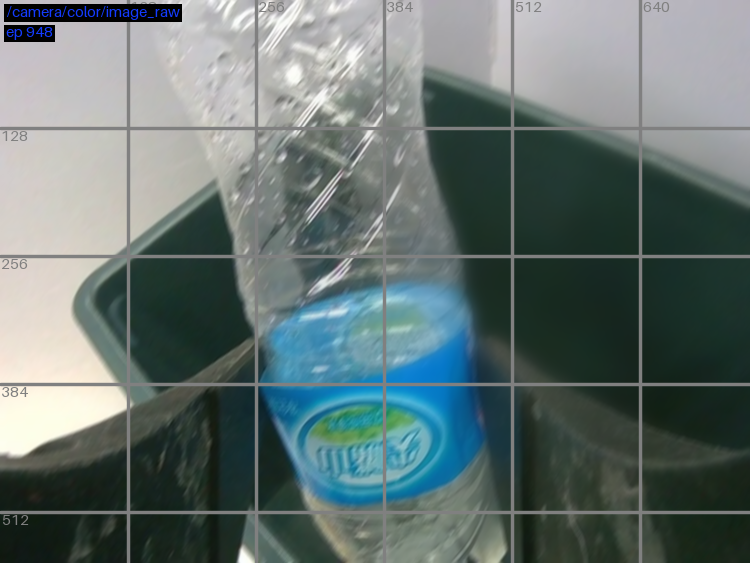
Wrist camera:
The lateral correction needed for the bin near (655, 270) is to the right.
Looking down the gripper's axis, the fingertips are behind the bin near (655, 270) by 12.5 centimeters.
